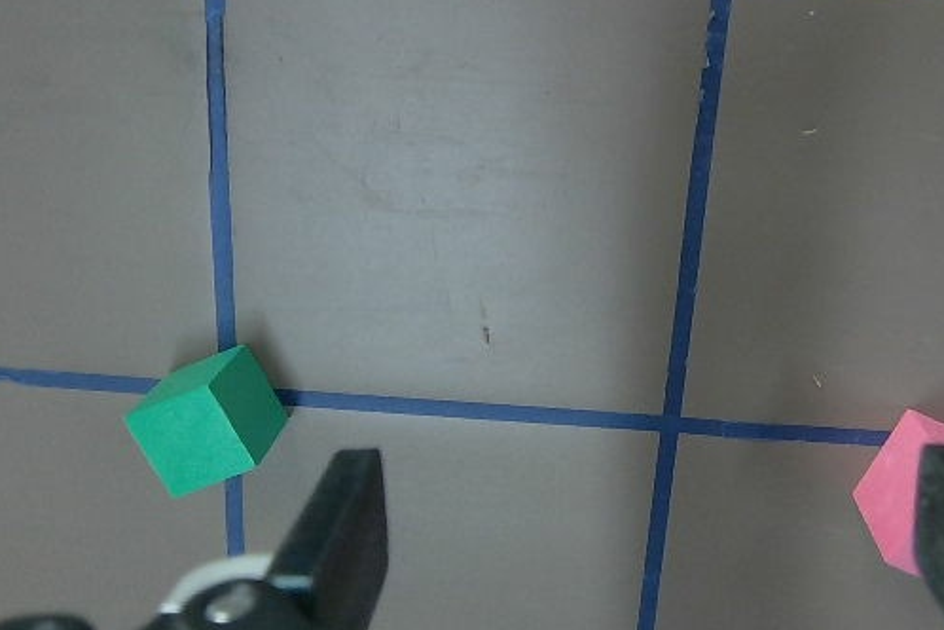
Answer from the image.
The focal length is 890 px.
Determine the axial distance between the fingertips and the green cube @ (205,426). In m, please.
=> 0.249 m from the fingertips.
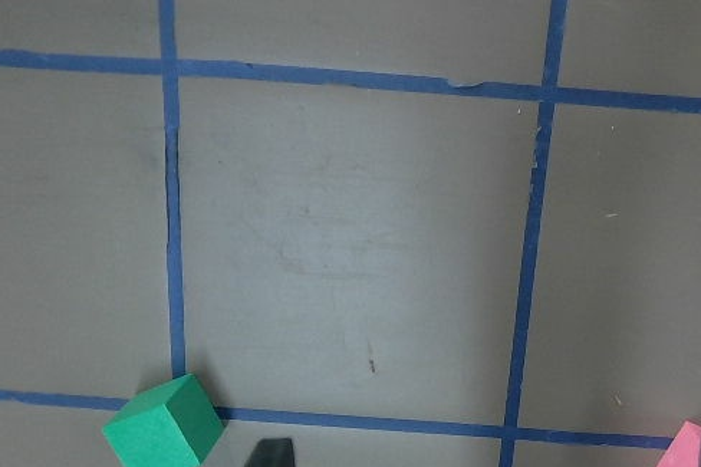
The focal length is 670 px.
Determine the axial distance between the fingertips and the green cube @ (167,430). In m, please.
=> 0.253 m from the fingertips.
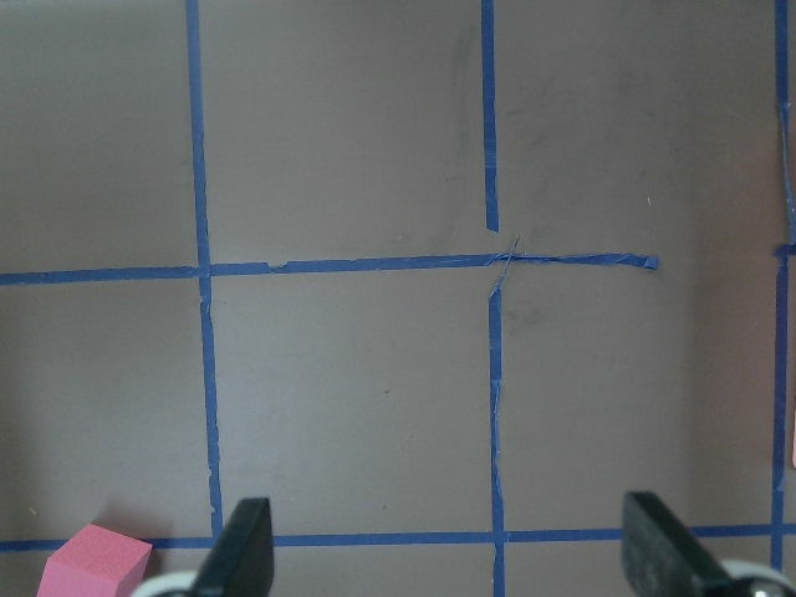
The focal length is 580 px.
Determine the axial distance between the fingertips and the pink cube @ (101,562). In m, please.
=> 0.281 m from the fingertips.
